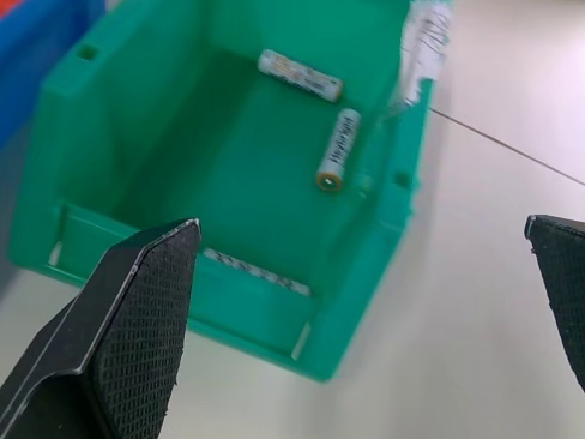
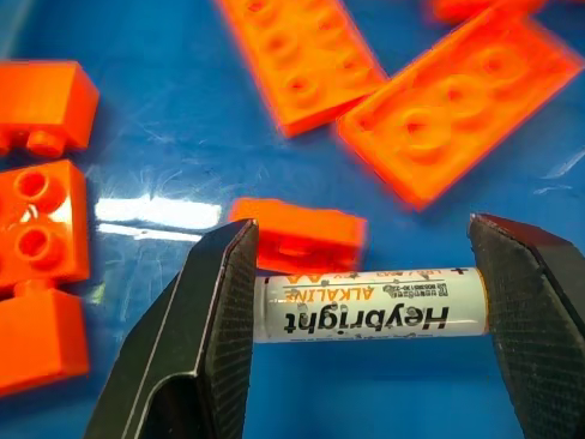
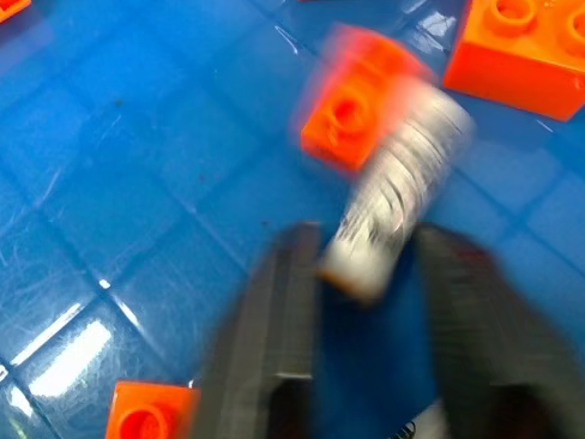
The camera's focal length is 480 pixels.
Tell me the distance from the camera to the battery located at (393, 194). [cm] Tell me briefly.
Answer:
10.2 centimetres or so.
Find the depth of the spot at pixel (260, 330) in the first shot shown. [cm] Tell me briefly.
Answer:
I'd say 16.9 centimetres.
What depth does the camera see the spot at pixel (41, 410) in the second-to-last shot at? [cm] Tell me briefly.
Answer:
It's 11.1 centimetres away.
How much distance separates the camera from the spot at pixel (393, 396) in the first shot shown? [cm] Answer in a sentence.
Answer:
The camera is 20.6 centimetres from the spot at pixel (393, 396) in the first shot shown.
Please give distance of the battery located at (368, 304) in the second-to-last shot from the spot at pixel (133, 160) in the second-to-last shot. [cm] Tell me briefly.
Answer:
They're about 8.0 centimetres apart.
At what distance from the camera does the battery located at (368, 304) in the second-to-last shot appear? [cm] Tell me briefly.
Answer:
The depth is 9.9 centimetres.
